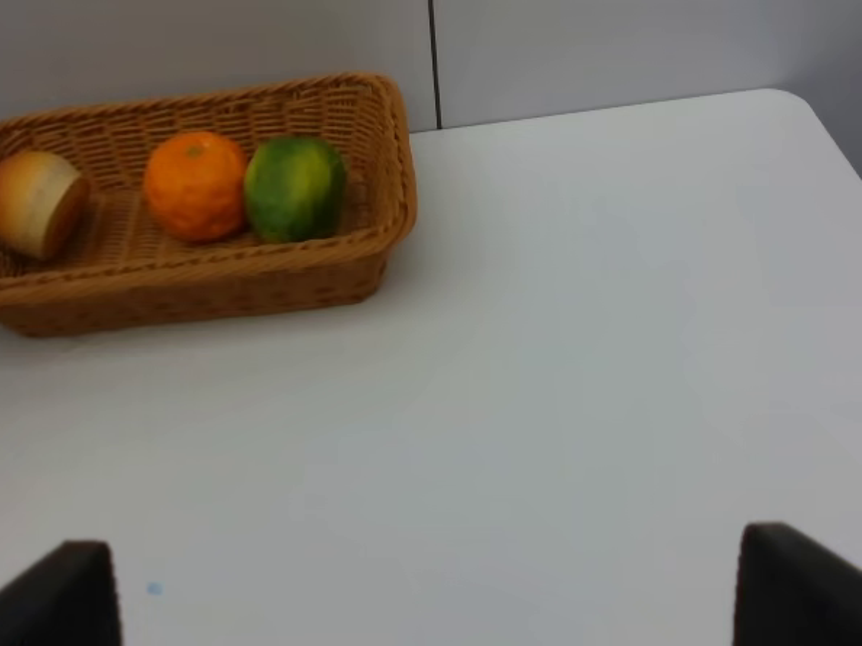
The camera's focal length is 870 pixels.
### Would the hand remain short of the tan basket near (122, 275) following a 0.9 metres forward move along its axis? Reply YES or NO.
NO

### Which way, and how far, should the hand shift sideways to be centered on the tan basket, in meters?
Left 0.160 metres

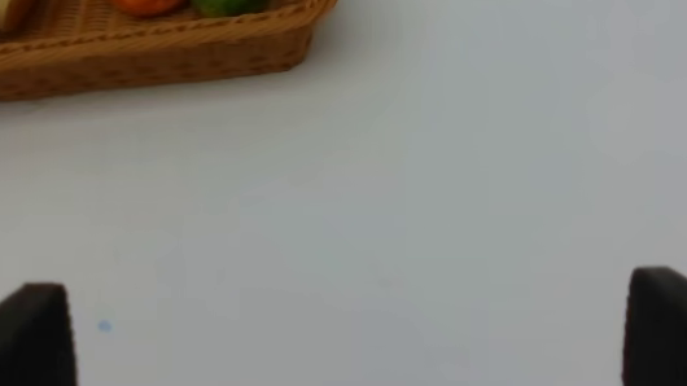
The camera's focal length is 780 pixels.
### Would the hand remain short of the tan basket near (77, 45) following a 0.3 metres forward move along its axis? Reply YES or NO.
YES

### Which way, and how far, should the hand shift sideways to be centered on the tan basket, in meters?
Left 0.159 metres

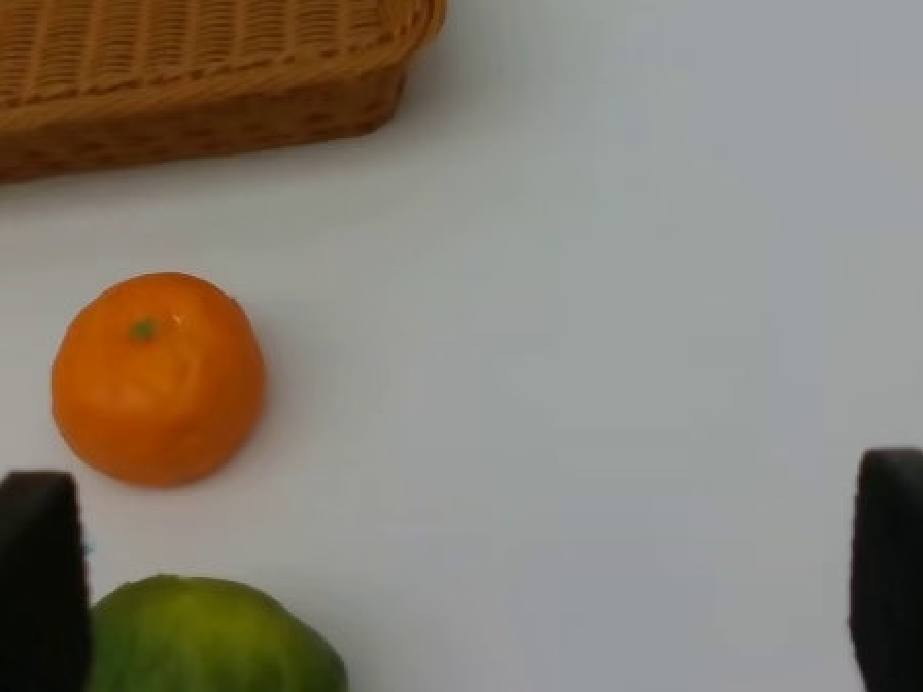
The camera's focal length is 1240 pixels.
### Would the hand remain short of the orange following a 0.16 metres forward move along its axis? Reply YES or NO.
YES

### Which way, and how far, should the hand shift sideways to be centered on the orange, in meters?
Left 0.091 metres

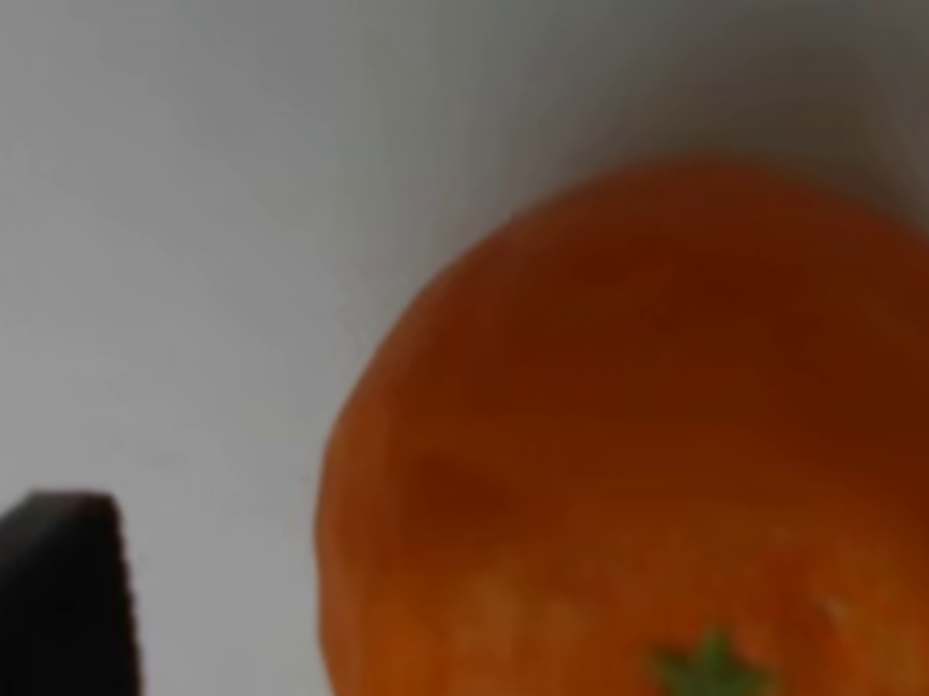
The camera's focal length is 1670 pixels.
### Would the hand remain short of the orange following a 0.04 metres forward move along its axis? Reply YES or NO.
NO

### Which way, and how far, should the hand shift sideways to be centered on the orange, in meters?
Right 0.008 metres

